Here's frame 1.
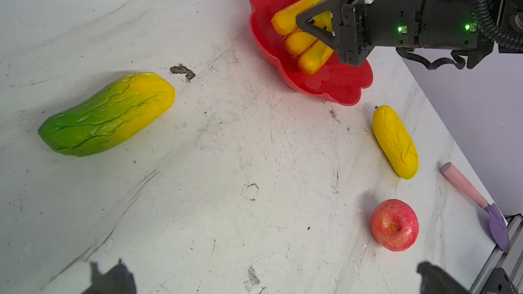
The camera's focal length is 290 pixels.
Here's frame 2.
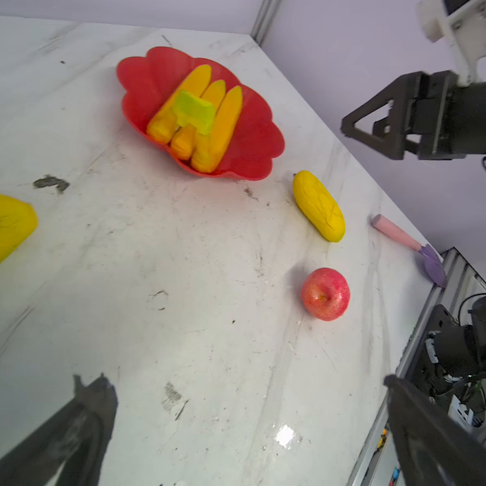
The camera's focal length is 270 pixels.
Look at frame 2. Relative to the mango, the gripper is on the left.
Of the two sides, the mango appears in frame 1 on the left.
